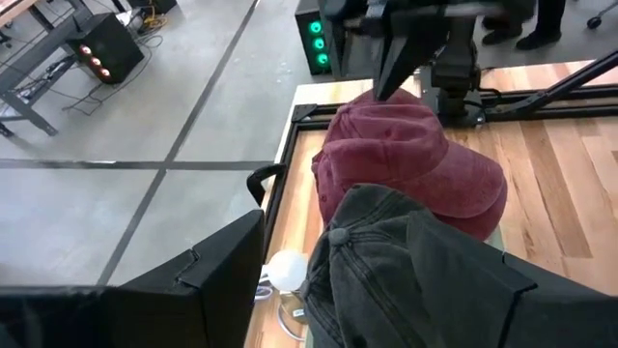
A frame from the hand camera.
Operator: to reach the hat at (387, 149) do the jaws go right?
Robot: yes
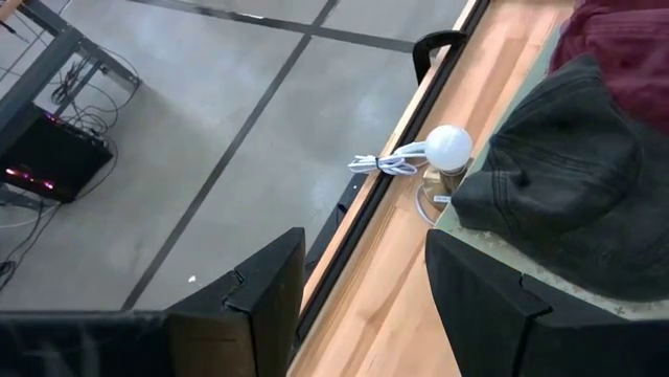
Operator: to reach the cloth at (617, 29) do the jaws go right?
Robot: yes
